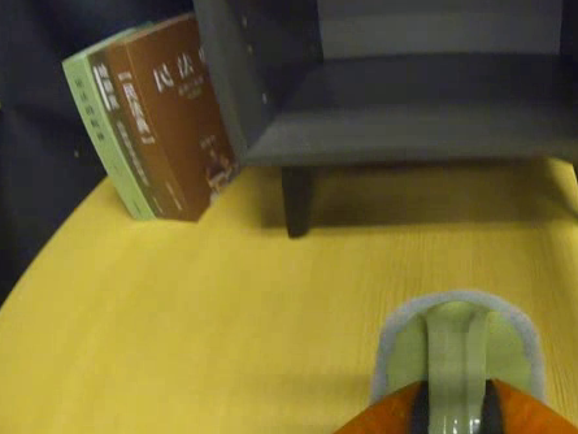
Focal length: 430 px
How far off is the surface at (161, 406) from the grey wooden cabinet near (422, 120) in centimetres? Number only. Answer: 36.9
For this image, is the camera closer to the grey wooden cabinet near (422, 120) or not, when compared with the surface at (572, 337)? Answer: no
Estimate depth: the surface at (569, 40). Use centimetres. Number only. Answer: 38.6
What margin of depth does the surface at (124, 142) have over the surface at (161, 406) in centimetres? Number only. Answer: 13.1
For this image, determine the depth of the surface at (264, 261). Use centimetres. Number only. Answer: 43.1
